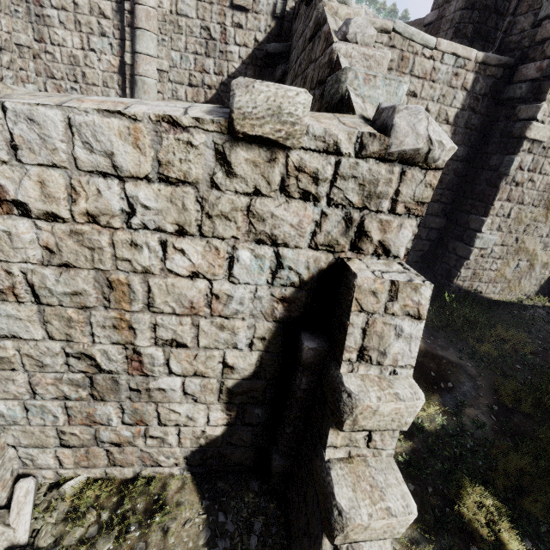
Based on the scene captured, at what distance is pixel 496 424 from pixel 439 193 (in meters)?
6.34

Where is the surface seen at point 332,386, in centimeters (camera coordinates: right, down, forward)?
(59, 115, 284)

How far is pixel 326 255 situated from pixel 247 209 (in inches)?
38.0

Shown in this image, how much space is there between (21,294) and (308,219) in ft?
9.94

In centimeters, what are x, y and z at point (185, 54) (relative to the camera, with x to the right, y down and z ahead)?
(-309, -760, 948)

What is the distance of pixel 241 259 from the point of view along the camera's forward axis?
2887mm

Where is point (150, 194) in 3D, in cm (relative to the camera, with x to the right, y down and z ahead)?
(-114, -74, 253)

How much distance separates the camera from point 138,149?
2.36 metres

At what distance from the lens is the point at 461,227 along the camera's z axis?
27.8 feet

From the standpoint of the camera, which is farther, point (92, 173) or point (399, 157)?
point (399, 157)

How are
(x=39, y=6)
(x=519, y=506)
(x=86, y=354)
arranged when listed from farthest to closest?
1. (x=39, y=6)
2. (x=519, y=506)
3. (x=86, y=354)

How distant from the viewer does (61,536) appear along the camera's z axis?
3.70 metres

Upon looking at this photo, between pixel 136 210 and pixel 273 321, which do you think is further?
pixel 273 321

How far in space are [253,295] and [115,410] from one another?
2.52m

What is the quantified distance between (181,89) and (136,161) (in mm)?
9652

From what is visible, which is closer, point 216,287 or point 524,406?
point 216,287

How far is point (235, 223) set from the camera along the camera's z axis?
8.92 feet

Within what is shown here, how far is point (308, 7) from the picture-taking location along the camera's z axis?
607 centimetres

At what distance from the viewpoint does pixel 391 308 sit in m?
2.67

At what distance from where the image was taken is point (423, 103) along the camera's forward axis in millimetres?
7293

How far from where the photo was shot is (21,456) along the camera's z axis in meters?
3.86

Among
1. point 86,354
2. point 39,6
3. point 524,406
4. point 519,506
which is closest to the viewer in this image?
point 86,354

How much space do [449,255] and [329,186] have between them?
802 cm
